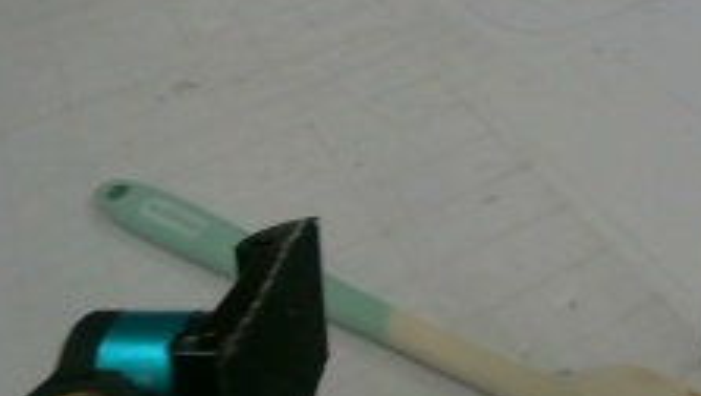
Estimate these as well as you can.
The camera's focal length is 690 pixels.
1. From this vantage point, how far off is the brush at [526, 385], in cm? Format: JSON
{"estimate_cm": 14.6}
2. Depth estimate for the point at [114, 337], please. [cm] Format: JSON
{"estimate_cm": 7.9}
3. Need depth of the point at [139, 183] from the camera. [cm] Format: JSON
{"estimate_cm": 22.4}
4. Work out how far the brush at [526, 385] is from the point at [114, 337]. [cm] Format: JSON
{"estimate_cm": 9.7}
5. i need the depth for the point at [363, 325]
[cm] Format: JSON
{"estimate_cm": 16.6}
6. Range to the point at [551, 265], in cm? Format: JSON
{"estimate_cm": 17.0}
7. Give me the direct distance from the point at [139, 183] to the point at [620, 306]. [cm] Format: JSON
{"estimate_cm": 14.9}
